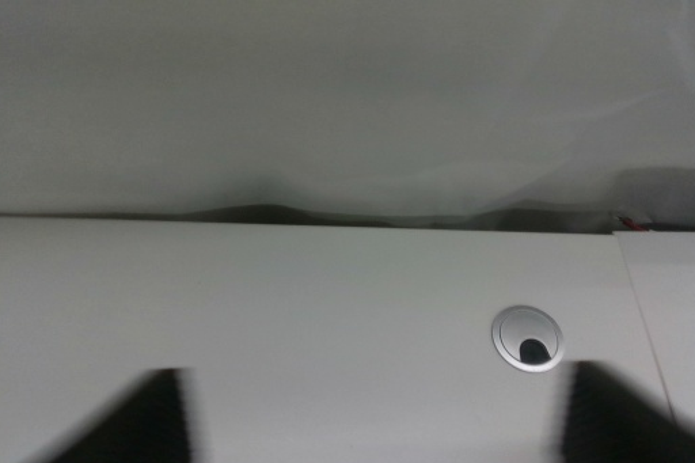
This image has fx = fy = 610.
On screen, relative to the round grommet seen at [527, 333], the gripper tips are lower.
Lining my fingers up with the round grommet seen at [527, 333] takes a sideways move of 126 mm right.
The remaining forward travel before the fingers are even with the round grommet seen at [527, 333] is 324 mm.
